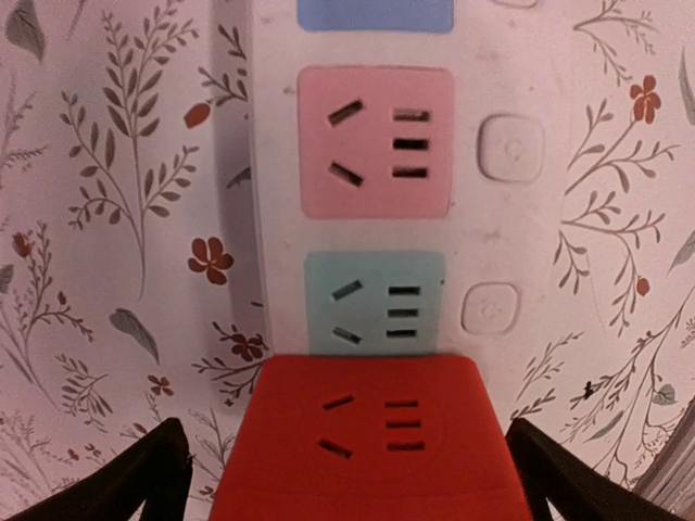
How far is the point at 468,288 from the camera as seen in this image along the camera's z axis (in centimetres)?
9.0

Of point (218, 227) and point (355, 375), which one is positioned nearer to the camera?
point (355, 375)

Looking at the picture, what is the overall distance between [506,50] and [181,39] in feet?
0.301

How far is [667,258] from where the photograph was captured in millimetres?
119

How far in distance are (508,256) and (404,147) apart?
0.038m

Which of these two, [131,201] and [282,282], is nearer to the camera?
[282,282]

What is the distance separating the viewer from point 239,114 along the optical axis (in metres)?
0.102

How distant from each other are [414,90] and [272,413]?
0.077 meters

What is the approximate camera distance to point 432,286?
3.52 inches

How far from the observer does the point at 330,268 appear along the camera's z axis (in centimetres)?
8.8

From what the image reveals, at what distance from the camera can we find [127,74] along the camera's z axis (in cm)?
9.6

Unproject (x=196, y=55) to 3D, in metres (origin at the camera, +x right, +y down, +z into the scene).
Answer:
(-0.045, -0.061, 0.095)

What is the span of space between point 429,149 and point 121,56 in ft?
0.334

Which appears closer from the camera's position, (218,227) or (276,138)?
(276,138)

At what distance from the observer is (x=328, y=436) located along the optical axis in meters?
0.070

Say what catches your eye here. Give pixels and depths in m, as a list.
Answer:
- red cube plug (369, 441): 0.069 m

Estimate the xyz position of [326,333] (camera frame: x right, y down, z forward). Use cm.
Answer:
(-0.5, 2.0, 9.4)

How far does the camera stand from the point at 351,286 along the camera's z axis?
89mm
